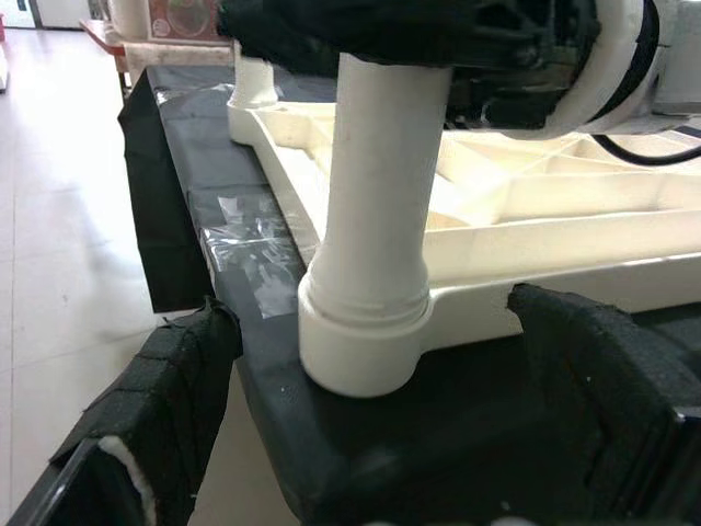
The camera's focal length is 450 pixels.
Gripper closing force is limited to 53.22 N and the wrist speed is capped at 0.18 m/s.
[request] Report the depth value at the spot at (196, 407).
[reply] 7.9 cm.
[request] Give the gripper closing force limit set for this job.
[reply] 53.22 N
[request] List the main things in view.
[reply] white plastic piece with legs, black-covered table, black gripper fingers, robot arm part, cable, tiled floor
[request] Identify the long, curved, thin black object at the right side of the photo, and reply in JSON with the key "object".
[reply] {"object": "cable"}
[request] Need depth of the spot at (255, 285) from the camera.
[reply] 25.2 cm.
[request] Estimate the distance from the camera to the spot at (570, 436).
[reply] 7.9 cm.
[request] Tell me the distance from the camera to the black cloth at (328, 439).
[reply] 17.1 cm.
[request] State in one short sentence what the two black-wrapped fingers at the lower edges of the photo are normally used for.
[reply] They are used to grip and hold objects.
